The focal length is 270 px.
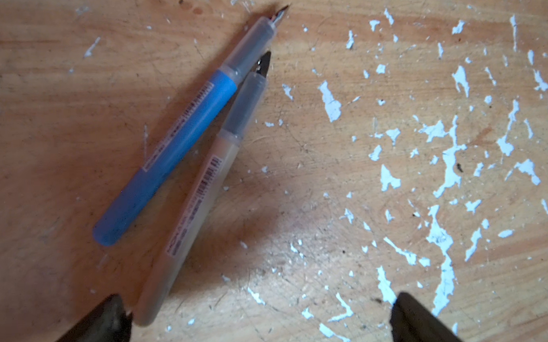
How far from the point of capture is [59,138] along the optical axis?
99mm

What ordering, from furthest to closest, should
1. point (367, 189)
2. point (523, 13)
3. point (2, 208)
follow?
point (523, 13)
point (367, 189)
point (2, 208)

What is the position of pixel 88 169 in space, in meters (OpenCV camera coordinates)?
(-0.075, -0.001, 0.104)

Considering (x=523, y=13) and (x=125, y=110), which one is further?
(x=523, y=13)

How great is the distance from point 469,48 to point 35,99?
0.233 m

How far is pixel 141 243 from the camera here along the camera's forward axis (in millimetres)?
115

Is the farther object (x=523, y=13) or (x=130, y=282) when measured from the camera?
(x=523, y=13)

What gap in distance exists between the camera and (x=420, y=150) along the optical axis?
169 mm

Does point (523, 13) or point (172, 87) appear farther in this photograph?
point (523, 13)

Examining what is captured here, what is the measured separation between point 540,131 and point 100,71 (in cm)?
28.7

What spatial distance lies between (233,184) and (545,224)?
9.70 inches

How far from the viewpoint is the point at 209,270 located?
127 mm

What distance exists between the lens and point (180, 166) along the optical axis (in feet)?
0.386

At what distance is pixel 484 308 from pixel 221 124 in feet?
0.715

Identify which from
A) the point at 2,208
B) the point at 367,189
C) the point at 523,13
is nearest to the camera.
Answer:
the point at 2,208

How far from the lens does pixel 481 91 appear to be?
0.184 m

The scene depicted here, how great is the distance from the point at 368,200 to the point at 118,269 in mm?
130

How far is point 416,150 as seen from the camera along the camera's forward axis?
168 mm

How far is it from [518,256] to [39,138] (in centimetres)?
29.9

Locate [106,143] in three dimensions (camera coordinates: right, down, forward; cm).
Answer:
(-6.9, -1.1, 10.5)

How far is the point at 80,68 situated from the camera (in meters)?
0.099

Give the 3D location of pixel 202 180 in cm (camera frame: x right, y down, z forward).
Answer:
(-3.0, 0.3, 11.2)

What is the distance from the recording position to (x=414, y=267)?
0.578 feet
